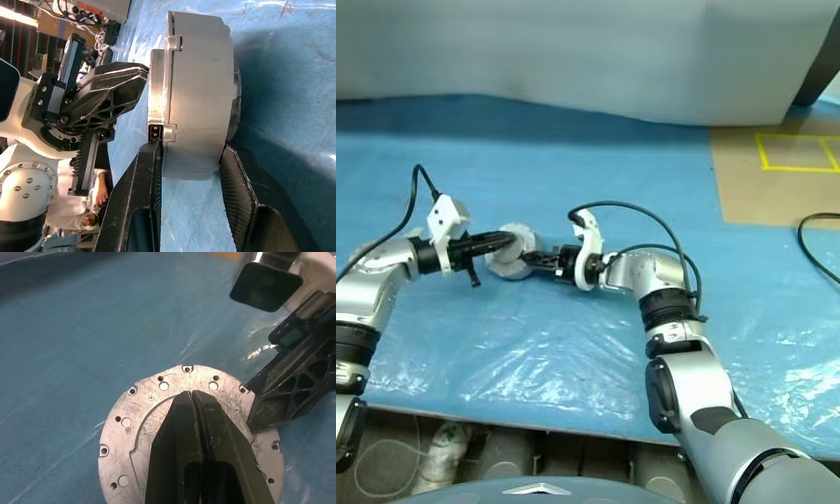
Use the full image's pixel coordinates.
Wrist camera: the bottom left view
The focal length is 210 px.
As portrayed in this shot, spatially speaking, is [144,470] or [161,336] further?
[161,336]

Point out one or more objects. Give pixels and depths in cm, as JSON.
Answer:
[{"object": "lid", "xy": [137, 425], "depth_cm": 11.3}]

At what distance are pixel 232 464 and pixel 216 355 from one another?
162 millimetres

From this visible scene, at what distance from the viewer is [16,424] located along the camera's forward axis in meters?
0.161

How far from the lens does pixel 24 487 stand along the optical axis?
5.18 inches

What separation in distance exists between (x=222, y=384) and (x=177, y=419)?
0.055m

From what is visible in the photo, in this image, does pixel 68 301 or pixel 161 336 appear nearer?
pixel 161 336

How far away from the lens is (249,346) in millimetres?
218

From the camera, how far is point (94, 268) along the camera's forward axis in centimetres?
35.6

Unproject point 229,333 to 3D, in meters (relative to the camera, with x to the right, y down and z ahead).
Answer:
(0.068, -0.050, 0.231)

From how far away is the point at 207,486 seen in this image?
0.199ft

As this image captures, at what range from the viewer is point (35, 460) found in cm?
14.3

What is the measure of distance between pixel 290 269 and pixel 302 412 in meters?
0.078

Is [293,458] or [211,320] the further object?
[211,320]

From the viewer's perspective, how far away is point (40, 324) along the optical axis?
250 mm

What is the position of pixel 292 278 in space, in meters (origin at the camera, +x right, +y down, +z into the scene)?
(0.069, -0.056, 0.113)

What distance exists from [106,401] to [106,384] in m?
0.018

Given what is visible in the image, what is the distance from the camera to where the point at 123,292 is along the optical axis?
29.8cm
